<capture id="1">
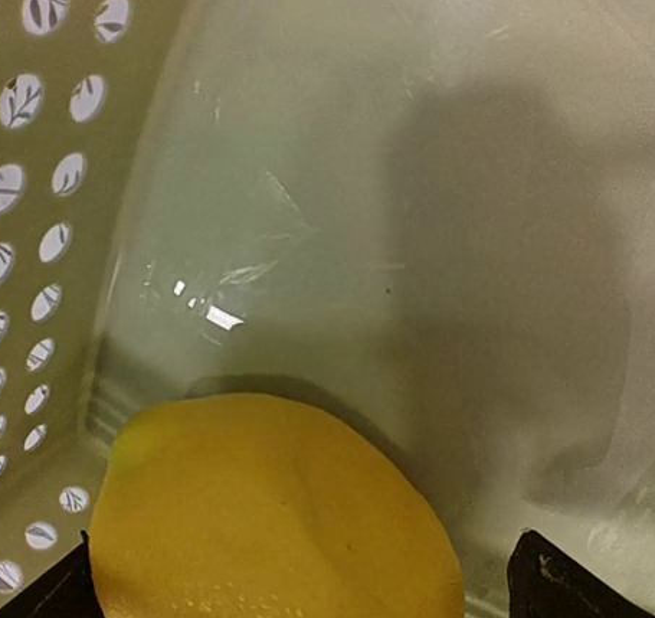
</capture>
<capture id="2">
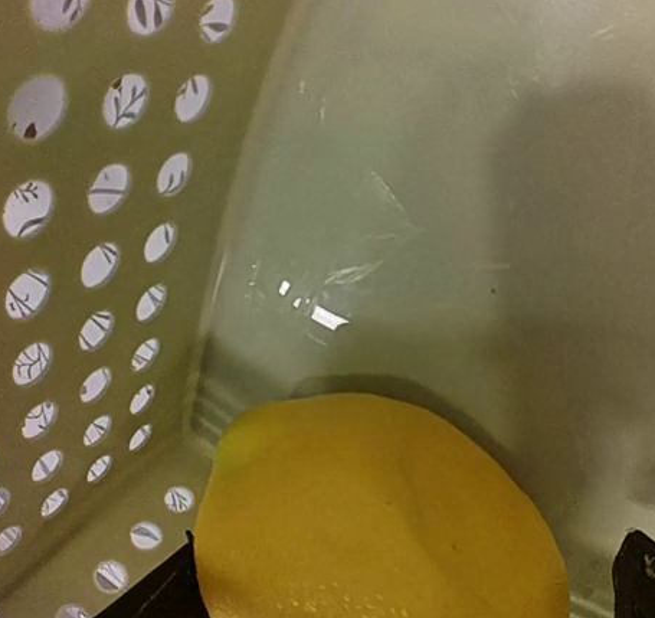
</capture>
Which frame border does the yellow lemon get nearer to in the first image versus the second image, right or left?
left

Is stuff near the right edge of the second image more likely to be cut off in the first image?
no

